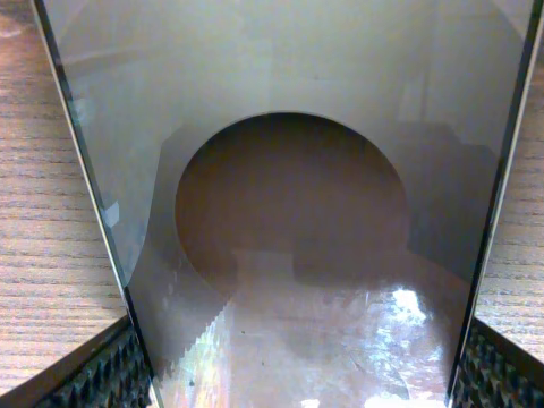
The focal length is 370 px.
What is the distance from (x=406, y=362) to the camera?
0.083 meters

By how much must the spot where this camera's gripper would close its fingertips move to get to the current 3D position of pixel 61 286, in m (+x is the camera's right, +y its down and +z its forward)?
(-0.061, -0.013, 0.002)

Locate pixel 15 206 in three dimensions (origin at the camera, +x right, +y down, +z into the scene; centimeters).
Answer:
(-5.7, 0.1, 8.7)

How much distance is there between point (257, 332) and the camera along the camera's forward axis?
0.084 meters

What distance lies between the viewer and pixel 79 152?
7.8cm

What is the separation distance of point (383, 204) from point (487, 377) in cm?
4.2

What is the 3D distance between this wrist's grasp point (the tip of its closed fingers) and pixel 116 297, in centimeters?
4.9

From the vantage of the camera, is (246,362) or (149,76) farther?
(246,362)

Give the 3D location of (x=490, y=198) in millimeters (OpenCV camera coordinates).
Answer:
(43, -1, 69)

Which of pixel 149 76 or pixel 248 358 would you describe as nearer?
pixel 149 76

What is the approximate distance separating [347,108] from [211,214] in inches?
1.31

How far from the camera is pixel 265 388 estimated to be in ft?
0.296

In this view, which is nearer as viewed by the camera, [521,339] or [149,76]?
[149,76]

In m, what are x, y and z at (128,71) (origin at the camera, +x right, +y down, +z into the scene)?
(-0.025, -0.023, 0.067)

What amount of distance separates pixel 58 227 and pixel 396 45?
8.1 centimetres

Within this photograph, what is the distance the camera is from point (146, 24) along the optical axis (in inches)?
2.46

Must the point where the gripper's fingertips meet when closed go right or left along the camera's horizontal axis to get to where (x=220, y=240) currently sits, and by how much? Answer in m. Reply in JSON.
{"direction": "left", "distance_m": 0.019}

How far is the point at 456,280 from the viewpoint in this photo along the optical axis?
0.075 m

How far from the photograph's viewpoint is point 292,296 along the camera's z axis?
0.080 meters

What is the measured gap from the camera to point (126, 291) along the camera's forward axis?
85 mm

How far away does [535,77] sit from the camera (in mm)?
62

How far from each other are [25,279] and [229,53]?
77mm
